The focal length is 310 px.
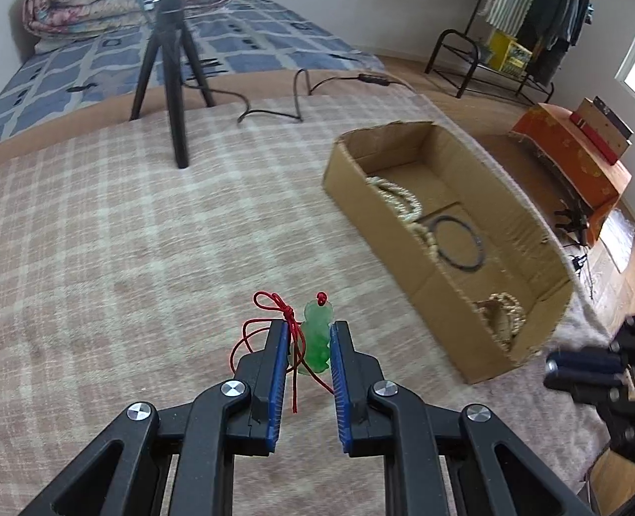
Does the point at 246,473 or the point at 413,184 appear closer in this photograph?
the point at 246,473

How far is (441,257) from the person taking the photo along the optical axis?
0.297 metres

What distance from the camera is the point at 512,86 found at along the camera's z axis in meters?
2.150

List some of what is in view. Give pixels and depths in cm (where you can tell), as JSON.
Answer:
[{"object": "clothes rack", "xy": [529, 12]}, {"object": "plaid blanket", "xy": [106, 261], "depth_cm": 21.9}, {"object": "green jade pendant", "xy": [317, 336], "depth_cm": 12.4}, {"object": "open cardboard box", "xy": [410, 256], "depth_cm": 23.8}, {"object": "black tripod", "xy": [170, 71], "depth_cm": 24.8}, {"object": "black cable", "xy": [299, 95]}]

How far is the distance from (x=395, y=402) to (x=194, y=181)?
285mm

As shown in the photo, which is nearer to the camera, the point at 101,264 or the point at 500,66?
the point at 101,264

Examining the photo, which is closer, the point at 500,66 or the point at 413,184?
the point at 413,184

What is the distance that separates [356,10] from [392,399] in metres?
1.926

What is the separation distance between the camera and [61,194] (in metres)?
0.241

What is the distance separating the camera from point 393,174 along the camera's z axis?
350 millimetres

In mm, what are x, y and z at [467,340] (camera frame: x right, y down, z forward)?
(117, 65, 214)

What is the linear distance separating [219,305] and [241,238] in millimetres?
67

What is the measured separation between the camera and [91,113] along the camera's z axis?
1.057ft

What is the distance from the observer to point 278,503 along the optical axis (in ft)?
0.507

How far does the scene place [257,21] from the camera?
29.74 inches

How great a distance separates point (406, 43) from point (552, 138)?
3.715 ft

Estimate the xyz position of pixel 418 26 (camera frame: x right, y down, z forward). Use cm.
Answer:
(68.9, -153.1, 153.6)

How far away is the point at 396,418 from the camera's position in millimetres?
69
